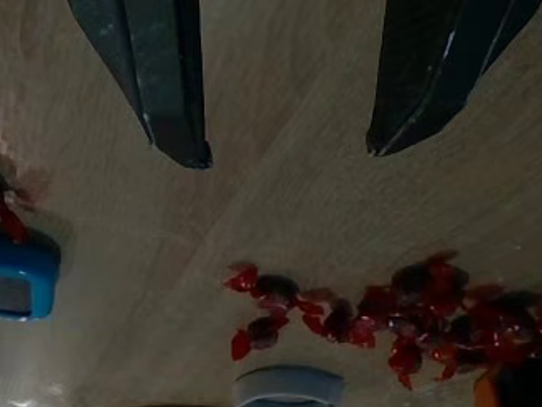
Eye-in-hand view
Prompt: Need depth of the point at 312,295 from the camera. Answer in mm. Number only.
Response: 367

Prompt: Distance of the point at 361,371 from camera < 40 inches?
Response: yes

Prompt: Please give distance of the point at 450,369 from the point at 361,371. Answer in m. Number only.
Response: 0.060

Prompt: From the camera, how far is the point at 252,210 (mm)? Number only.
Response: 302

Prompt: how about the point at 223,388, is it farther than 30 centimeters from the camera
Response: yes

